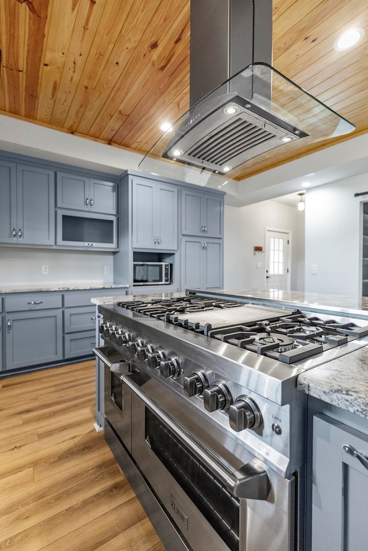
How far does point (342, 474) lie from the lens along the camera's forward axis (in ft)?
1.81

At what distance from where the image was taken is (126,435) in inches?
54.5

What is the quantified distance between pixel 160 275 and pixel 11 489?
2.68 m

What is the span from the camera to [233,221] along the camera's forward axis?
5336 mm

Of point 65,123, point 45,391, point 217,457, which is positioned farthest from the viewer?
point 65,123

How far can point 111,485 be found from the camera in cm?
144

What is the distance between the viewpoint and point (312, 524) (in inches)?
23.9

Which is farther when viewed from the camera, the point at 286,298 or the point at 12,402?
the point at 12,402

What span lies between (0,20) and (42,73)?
1.53ft

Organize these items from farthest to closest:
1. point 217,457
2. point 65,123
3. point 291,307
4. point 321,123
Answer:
point 65,123, point 291,307, point 321,123, point 217,457

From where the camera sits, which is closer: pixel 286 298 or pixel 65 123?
pixel 286 298

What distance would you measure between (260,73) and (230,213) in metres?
4.37

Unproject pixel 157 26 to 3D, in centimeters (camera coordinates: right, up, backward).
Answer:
(-17, 160, -174)

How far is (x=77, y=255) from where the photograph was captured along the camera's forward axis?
3703 millimetres

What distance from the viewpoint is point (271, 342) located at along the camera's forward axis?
0.80 metres

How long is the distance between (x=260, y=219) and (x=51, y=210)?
13.6 feet

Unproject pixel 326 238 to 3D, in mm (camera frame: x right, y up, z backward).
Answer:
(2133, 556, -4059)

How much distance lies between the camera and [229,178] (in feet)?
6.37

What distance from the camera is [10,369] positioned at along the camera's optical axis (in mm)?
2820

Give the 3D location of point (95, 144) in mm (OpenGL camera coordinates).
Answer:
(-1062, 1581, -3258)

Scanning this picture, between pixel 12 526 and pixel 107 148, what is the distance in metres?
3.45

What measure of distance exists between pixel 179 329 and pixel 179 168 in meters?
1.10

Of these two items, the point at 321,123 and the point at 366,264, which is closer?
the point at 321,123
